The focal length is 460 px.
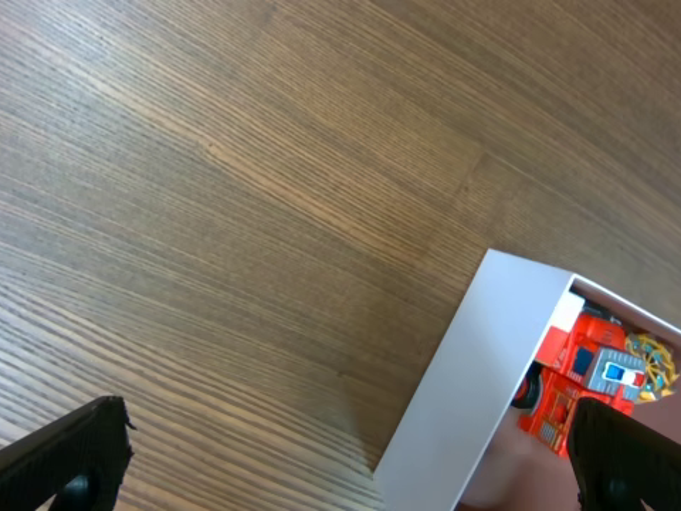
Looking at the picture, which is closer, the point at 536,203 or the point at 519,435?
the point at 536,203

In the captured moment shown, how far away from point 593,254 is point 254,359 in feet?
0.862

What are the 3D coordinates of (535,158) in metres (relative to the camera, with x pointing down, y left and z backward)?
(-0.069, -0.139, -0.324)

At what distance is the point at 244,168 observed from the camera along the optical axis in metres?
0.286

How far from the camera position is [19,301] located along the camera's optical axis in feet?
0.896

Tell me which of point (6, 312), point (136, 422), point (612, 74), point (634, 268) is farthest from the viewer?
point (634, 268)

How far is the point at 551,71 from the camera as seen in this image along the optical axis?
31.7 cm

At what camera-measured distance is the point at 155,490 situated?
1.009 ft

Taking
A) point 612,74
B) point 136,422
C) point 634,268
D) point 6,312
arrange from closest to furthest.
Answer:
point 6,312, point 136,422, point 612,74, point 634,268

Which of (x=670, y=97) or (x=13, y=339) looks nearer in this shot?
(x=13, y=339)

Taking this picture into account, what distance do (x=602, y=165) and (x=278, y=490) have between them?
1.094ft

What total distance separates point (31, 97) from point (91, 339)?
0.144m

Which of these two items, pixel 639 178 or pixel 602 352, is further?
pixel 639 178

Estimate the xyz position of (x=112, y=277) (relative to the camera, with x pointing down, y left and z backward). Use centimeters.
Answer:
(1.3, 13.8, -28.1)

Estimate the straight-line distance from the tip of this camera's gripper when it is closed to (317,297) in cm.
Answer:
21.4

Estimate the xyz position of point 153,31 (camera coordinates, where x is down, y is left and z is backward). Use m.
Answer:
(-0.128, 0.107, -0.265)

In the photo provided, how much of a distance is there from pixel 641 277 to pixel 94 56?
41.2 cm

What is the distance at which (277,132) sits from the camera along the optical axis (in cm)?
28.7

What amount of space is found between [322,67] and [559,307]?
199mm

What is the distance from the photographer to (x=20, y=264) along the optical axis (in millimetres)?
270

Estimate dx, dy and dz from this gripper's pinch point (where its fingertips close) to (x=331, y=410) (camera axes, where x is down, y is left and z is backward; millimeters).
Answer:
(75, 8, -228)

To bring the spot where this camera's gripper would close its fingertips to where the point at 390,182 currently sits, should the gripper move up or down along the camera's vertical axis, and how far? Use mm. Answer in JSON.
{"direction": "up", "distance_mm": 82}

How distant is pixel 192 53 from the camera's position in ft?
0.889

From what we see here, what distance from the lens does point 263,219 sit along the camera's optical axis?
0.963ft

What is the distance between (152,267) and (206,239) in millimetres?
37

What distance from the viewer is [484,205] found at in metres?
0.322

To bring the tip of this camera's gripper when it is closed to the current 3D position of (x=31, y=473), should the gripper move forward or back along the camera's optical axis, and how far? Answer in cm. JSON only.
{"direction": "back", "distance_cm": 2.6}
